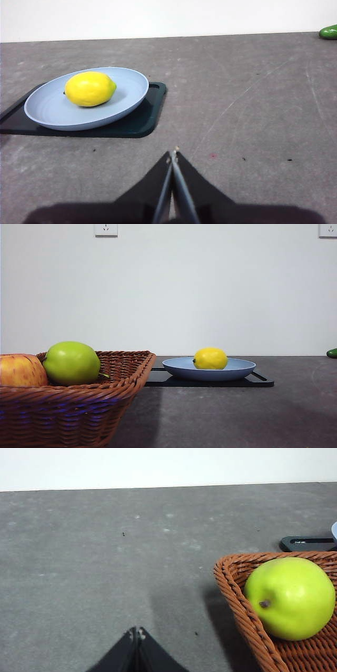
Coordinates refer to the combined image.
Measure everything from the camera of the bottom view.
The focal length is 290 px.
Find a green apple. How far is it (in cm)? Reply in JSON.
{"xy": [289, 598], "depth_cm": 22.9}
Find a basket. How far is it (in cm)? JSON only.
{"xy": [247, 616], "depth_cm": 22.2}
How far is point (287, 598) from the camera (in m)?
0.230
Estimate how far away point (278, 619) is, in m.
0.234
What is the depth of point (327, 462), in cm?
75.2
